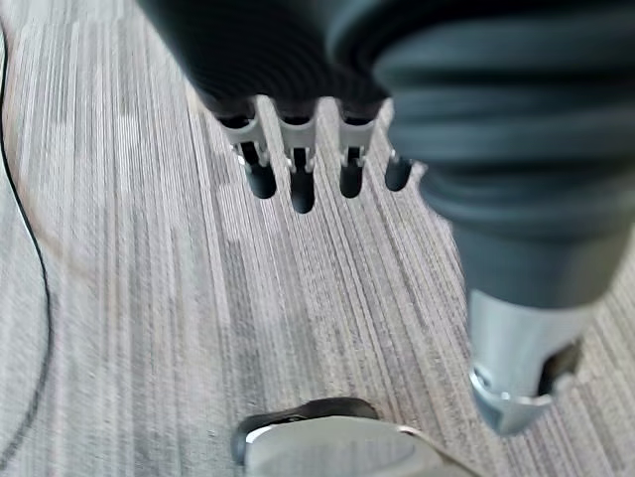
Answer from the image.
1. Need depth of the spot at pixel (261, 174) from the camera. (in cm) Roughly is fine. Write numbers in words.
sixteen centimetres
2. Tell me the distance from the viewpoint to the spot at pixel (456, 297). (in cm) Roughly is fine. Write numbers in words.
forty-eight centimetres
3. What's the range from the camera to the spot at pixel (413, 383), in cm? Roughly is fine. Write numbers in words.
forty-two centimetres
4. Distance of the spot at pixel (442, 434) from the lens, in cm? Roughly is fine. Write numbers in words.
forty centimetres
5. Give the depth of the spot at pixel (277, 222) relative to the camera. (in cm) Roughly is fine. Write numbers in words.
forty-nine centimetres
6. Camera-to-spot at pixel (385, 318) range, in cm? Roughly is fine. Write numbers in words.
forty-five centimetres
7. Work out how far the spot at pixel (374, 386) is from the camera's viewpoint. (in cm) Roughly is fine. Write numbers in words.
forty-one centimetres
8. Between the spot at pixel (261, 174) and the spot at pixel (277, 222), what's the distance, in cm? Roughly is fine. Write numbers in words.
thirty-three centimetres
